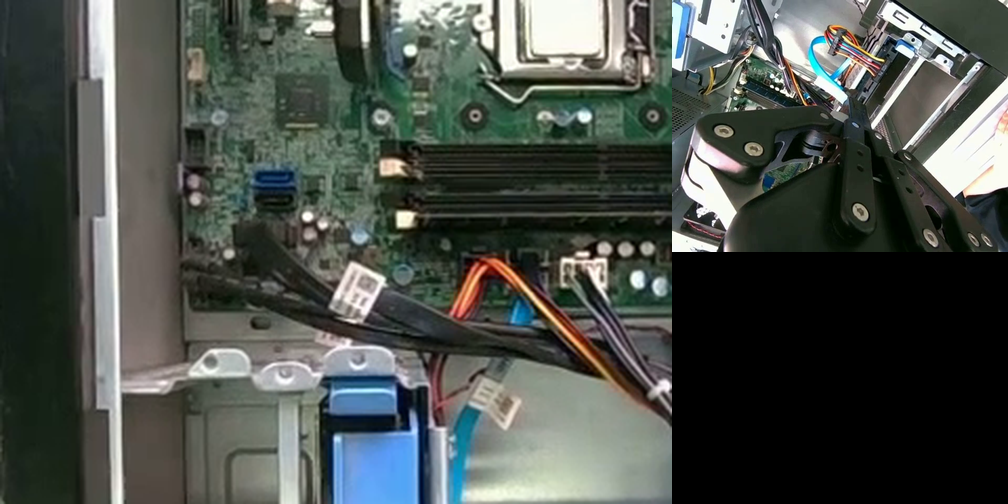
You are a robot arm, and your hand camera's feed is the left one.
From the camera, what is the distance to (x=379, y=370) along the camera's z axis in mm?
201

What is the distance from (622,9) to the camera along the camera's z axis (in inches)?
13.56

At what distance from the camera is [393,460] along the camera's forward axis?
202 millimetres

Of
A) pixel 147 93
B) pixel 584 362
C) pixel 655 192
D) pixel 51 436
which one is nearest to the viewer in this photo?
pixel 51 436

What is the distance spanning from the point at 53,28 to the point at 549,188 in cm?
20.8

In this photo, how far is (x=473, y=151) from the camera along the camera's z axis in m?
0.341

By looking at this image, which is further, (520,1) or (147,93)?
(520,1)

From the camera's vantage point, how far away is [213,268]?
0.314 meters

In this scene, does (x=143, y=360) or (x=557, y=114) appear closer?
(x=143, y=360)

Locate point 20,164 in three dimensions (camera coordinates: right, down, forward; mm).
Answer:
(-69, -19, 195)

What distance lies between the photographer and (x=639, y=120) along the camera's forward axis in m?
0.342

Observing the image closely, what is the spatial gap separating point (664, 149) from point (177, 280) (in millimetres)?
206

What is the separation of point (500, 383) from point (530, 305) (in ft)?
0.102

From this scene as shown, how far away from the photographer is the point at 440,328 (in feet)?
0.904

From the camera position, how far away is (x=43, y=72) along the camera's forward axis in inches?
7.73

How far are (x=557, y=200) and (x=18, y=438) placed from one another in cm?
22.5

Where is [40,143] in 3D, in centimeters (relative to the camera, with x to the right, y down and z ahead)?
(-6.5, -2.3, 19.5)

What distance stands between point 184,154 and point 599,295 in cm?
17.2

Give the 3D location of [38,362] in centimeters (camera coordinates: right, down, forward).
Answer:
(-6.5, 2.5, 19.1)

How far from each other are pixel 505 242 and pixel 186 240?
129 millimetres

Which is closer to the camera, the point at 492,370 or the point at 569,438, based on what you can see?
the point at 492,370

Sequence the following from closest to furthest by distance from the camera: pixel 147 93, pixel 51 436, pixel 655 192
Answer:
1. pixel 51 436
2. pixel 147 93
3. pixel 655 192

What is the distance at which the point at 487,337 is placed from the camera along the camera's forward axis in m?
0.279
